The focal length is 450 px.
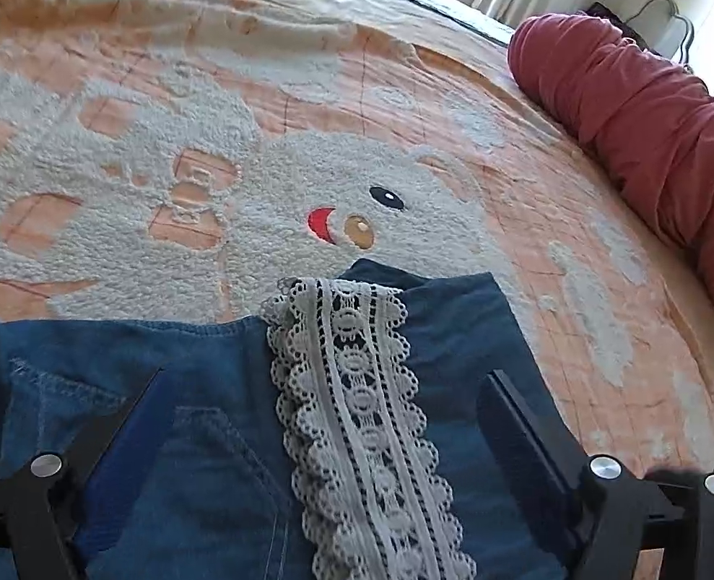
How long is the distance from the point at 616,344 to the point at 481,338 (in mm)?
220

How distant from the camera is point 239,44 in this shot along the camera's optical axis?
44.9cm

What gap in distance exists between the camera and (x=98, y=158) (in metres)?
0.263

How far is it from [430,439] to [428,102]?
49.1 cm

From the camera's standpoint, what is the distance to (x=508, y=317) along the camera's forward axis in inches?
11.24

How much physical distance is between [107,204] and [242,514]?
0.203m

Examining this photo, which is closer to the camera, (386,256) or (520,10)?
(386,256)

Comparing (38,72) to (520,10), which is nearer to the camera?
(38,72)

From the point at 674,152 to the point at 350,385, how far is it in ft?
2.366

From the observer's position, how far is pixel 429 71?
2.115 feet

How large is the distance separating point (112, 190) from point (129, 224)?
0.034 meters

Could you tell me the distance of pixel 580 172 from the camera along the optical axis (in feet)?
2.203

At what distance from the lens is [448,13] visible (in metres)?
1.149

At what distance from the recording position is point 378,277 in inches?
10.75

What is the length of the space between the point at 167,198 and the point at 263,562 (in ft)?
0.743

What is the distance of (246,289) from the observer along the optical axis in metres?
0.252

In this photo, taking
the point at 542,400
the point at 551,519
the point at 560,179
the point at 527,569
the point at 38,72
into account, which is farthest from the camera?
the point at 560,179

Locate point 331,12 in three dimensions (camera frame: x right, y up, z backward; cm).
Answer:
(-3.9, 49.8, -68.8)

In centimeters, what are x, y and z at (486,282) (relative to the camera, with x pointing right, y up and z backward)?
(8.9, 0.5, -29.6)

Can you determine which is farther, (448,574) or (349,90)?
(349,90)

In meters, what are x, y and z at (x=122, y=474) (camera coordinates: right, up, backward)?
(-0.049, -0.040, -0.080)

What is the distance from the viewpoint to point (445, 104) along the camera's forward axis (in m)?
0.593

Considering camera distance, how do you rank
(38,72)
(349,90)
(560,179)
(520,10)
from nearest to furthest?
(38,72) → (349,90) → (560,179) → (520,10)
